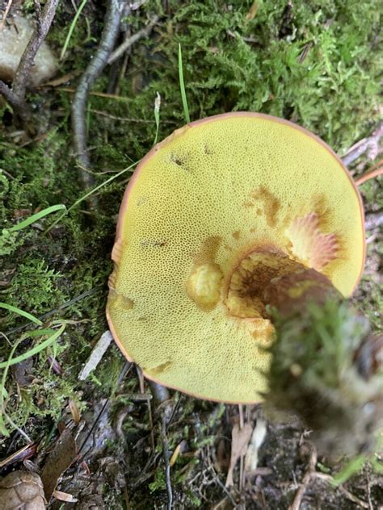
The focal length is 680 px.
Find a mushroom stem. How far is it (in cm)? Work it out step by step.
Position in the image: (298, 291)
Edge pixels: (263, 298), (332, 284)
Size in pixels = sqrt((332 - 263)**2 + (298 - 284)**2) = 70 px
Real size ~ 1.9 cm
Depth = focal length * real size / size in pixels = 680 * 1.9 / 70 = 18.5 cm
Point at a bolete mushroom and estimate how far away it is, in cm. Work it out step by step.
Position in the image: (225, 248)
Edge pixels: (150, 378), (298, 127)
Size in pixels = sqrt((298 - 150)**2 + (378 - 127)**2) = 291 px
Real size ~ 9.0 cm
Depth = focal length * real size / size in pixels = 680 * 9.0 / 291 = 21.0 cm
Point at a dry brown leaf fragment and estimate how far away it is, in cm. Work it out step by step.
Position in the image: (58, 461)
Edge pixels: (45, 496), (71, 432)
Size in pixels = sqrt((71 - 45)**2 + (496 - 432)**2) = 69 px
Real size ~ 2.3 cm
Depth = focal length * real size / size in pixels = 680 * 2.3 / 69 = 22.7 cm
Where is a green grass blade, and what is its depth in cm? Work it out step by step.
Position in the image: (90, 194)
Edge pixels: (44, 232), (140, 160)
Size in pixels = sqrt((140 - 44)**2 + (232 - 160)**2) = 120 px
Real size ~ 4.0 cm
Depth = focal length * real size / size in pixels = 680 * 4.0 / 120 = 22.7 cm
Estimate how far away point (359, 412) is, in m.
0.166
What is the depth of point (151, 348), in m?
0.220
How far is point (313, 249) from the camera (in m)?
0.224
